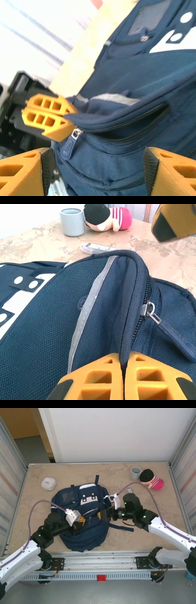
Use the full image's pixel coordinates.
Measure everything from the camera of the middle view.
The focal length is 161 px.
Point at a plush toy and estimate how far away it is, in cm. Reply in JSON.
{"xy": [107, 217], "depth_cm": 54.1}
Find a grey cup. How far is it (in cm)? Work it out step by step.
Pixel: (73, 221)
Edge pixels: (62, 223), (84, 221)
Span in the image = sqrt((84 - 62)**2 + (223 - 221)**2) = 22 px
Actual span ~ 7.1 cm
Depth = focal length * actual span / span in the image = 161 * 7.1 / 22 = 52.0 cm
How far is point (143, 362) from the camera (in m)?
0.076
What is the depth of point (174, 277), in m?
0.423
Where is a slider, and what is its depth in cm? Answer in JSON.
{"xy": [148, 309], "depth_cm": 10.5}
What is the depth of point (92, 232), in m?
0.575
